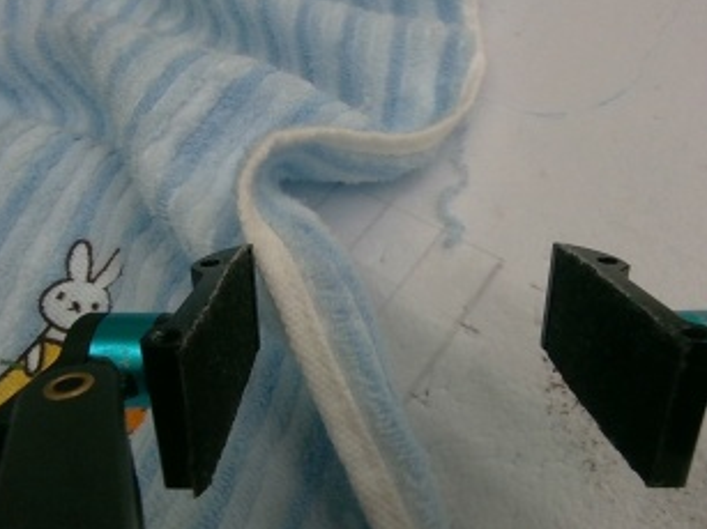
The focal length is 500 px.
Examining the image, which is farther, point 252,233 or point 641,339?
point 252,233

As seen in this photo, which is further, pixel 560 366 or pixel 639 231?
pixel 639 231

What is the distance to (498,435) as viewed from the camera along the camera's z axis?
4.60 inches

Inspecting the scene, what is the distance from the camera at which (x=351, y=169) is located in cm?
15.2

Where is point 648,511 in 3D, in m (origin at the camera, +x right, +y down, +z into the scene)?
(0.062, 0.052, 0.105)

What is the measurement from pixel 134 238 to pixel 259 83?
61 mm

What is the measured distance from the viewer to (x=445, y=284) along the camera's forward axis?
14.1 cm

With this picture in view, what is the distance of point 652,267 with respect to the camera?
13.7 cm

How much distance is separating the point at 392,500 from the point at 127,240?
0.110 meters

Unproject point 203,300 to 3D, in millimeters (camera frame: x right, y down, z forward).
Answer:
(-23, 6, 77)

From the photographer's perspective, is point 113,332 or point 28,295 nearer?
point 113,332

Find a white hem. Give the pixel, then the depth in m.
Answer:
(323, 366), 0.093 m

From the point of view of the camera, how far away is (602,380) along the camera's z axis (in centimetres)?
8.2

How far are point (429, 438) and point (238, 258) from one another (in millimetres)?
63

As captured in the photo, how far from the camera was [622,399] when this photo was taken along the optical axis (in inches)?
3.00

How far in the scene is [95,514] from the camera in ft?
0.151

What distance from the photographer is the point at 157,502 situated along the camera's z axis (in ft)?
0.315
